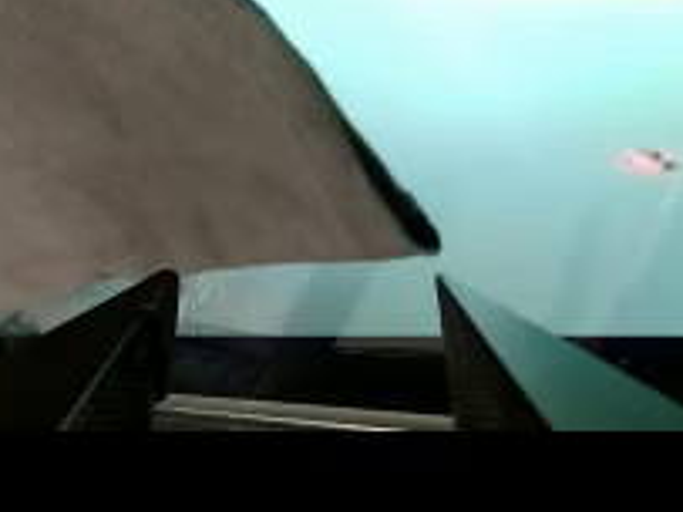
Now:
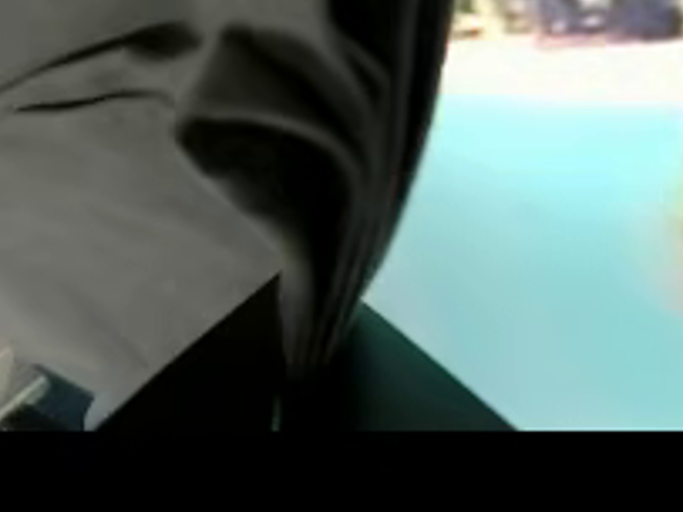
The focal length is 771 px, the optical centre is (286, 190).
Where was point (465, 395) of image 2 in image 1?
on the gripper
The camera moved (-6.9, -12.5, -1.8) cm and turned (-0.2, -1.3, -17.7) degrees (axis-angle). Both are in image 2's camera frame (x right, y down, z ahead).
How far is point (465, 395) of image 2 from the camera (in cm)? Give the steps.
In image 1: it moves with the camera, so can't triangulate
Estimated depth ≈ 12.7 cm
